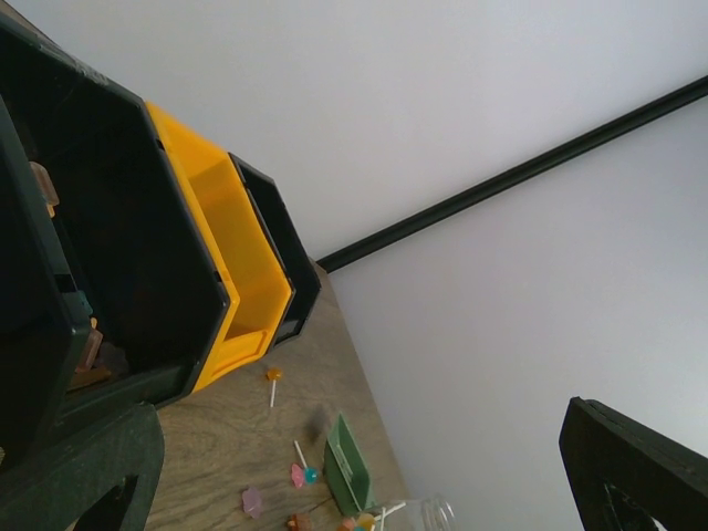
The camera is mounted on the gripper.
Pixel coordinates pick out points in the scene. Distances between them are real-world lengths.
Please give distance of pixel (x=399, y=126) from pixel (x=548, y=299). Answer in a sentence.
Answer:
The actual distance between pixel (x=399, y=126) and pixel (x=548, y=299) is close to 456 millimeters.
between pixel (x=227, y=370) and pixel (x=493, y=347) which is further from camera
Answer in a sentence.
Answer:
Of the pair pixel (x=227, y=370) and pixel (x=493, y=347), the one farther out is pixel (x=493, y=347).
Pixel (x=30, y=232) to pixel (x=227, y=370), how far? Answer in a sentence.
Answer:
Going straight from pixel (x=30, y=232) to pixel (x=227, y=370) covers 189 millimeters.
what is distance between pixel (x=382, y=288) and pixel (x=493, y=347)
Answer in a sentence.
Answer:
Going straight from pixel (x=382, y=288) to pixel (x=493, y=347) covers 261 millimeters.
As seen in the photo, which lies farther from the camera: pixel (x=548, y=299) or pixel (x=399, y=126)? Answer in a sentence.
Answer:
Of pixel (x=548, y=299) and pixel (x=399, y=126), the more remote from the camera is pixel (x=548, y=299).
